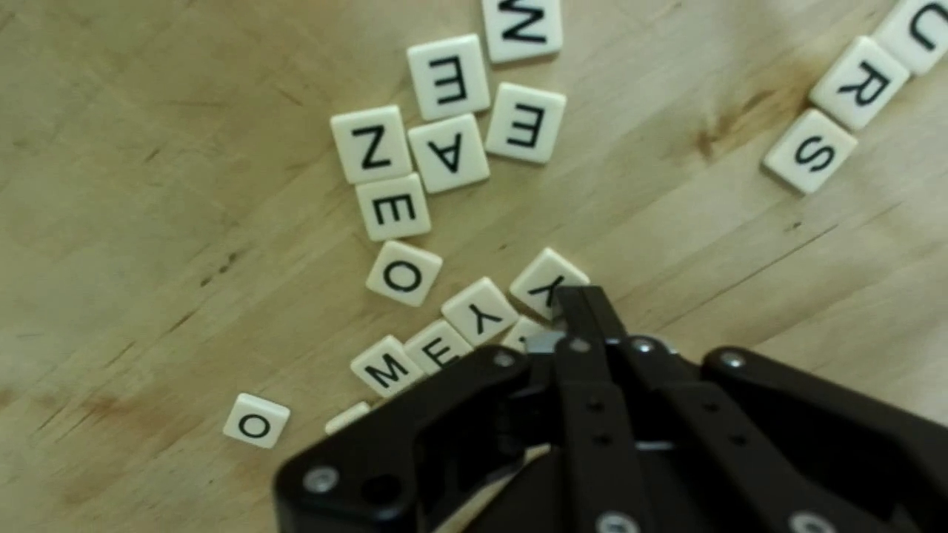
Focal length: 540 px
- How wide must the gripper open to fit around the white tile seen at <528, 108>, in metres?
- 0.018 metres
